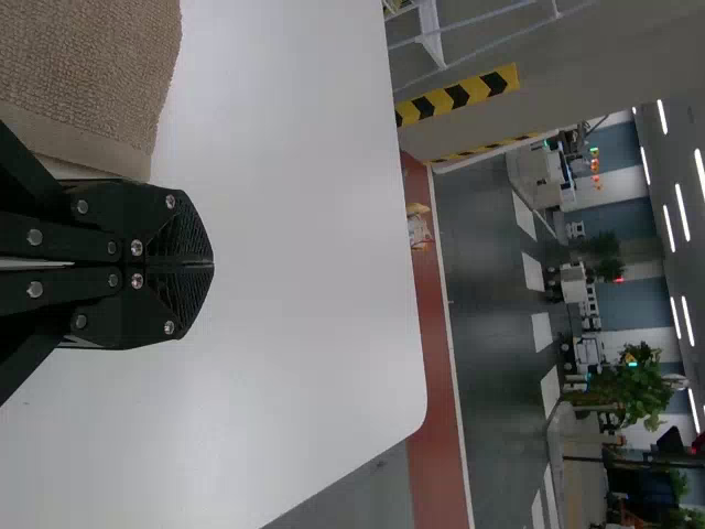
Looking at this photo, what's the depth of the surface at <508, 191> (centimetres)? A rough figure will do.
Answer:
626 centimetres.
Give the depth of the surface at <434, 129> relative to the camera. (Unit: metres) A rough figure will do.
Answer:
2.53 metres.
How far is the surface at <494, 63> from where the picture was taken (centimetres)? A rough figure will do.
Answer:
212 centimetres.
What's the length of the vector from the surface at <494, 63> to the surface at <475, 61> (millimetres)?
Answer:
94 millimetres.
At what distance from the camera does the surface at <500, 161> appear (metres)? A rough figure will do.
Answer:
6.13 metres.
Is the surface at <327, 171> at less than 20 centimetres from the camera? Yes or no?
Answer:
No.
